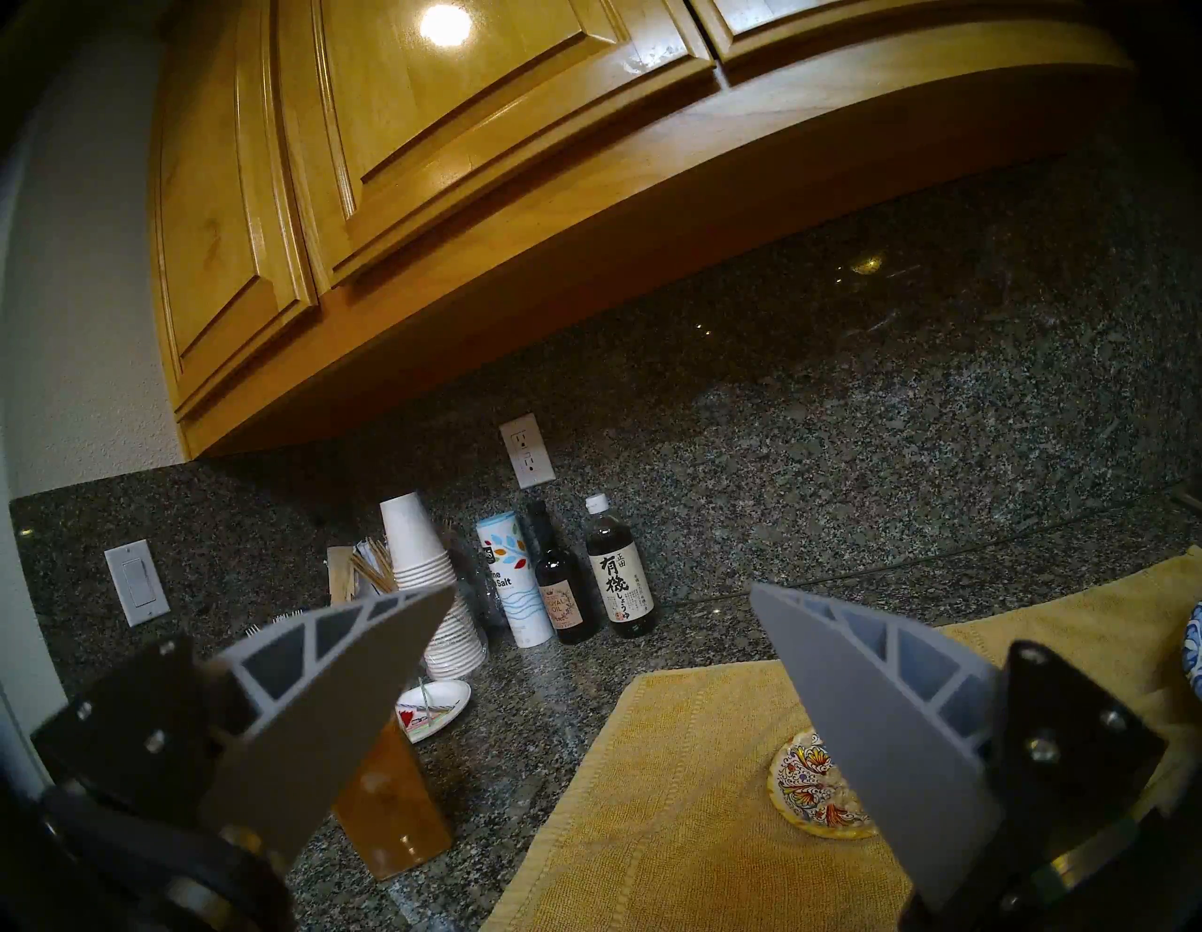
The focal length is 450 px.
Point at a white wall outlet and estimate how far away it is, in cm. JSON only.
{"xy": [523, 441], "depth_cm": 73.5}
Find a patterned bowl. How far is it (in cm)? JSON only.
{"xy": [811, 794], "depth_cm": 27.4}
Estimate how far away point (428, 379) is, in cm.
70.9
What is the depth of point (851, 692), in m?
0.07
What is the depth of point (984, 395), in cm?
50.0
